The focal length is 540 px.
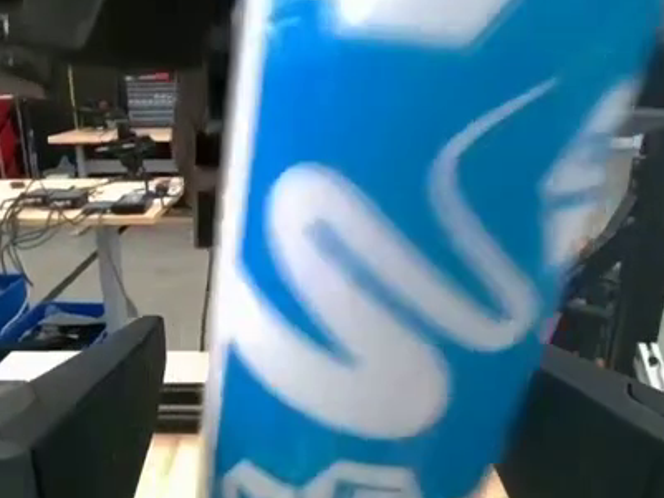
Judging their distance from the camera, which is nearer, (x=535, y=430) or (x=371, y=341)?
(x=371, y=341)

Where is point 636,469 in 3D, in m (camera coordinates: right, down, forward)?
(0.036, 0.026, 0.068)

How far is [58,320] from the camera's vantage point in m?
2.283

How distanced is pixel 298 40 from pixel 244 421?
0.151ft

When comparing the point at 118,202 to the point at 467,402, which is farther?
the point at 118,202

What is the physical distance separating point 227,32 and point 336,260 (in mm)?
72

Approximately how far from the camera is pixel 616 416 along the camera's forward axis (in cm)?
7.0

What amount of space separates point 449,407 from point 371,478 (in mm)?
13

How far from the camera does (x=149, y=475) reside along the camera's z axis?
51.3cm

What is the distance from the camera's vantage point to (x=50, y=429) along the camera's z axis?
58 mm

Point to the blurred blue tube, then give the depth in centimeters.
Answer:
(428, 230), 5.5 centimeters

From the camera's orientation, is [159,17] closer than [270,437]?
No

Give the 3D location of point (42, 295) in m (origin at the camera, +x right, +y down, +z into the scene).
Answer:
(-1.611, 0.259, 2.805)

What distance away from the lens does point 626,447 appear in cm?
6.9

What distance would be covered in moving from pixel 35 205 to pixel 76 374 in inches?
80.63

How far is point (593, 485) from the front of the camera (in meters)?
0.074

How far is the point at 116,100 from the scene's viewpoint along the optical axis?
4.219 meters

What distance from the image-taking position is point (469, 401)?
6.3 centimetres
